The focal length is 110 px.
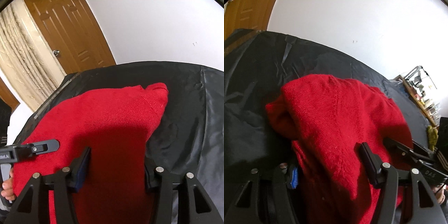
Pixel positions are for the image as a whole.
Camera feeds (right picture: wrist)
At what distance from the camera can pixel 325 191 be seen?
7.0 centimetres

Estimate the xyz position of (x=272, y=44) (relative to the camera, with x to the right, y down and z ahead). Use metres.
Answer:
(-0.151, -0.165, 0.185)

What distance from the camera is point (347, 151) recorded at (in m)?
0.09

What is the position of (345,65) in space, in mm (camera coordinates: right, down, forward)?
(26, -129, 276)

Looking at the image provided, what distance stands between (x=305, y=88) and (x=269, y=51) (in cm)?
16.5

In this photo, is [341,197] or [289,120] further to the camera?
[289,120]

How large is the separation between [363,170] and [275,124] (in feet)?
0.33

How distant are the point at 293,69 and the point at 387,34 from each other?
1.43 m

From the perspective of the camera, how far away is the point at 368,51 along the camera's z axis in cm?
122.2

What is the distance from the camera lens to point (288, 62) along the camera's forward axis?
0.582 feet

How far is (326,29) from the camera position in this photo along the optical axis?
100.3 cm

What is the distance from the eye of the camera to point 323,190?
0.233 ft

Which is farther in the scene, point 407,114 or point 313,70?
point 407,114

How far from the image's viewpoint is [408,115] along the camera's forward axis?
34.6 cm

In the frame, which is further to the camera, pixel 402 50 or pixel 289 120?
pixel 402 50

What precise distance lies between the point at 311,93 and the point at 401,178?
0.11m

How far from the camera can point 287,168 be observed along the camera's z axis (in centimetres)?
6.8
